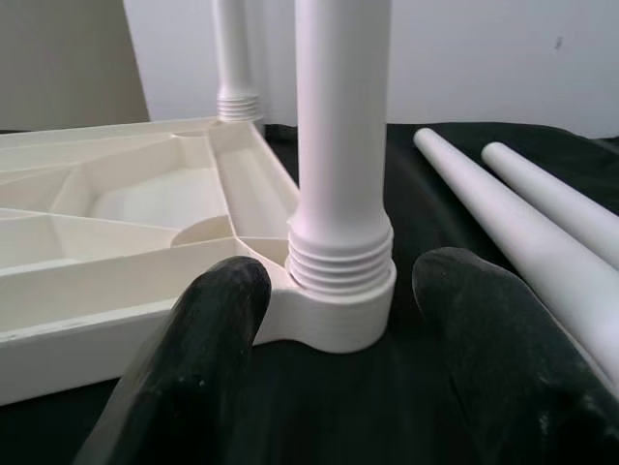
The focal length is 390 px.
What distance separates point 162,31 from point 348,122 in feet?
1.344

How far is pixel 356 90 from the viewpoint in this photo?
0.446 feet

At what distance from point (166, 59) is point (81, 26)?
1.737 ft

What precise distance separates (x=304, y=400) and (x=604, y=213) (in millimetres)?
219

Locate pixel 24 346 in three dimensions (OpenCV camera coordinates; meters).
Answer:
(-0.109, 0.045, 0.149)

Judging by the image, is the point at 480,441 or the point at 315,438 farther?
the point at 315,438

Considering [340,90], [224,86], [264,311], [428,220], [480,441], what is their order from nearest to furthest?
[480,441]
[264,311]
[340,90]
[428,220]
[224,86]

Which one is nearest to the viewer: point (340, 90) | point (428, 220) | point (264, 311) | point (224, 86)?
point (264, 311)

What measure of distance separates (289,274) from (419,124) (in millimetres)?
348

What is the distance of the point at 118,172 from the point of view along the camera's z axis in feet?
1.082

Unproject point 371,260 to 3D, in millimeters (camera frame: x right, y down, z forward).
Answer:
(26, 13, 161)

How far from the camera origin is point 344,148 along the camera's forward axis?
5.68 inches

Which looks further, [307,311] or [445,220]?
[445,220]

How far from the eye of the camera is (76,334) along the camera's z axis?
0.152 metres

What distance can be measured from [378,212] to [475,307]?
9.3 cm

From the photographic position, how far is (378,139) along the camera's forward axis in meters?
0.150

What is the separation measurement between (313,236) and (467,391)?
9.5 centimetres

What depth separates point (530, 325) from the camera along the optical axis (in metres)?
0.064

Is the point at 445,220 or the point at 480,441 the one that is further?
the point at 445,220

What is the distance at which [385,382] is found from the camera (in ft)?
0.533

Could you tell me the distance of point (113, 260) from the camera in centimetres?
18.1

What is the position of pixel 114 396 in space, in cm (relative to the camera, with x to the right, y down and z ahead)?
(-3.0, 2.6, 6.0)

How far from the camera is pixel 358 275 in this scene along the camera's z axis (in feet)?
0.527
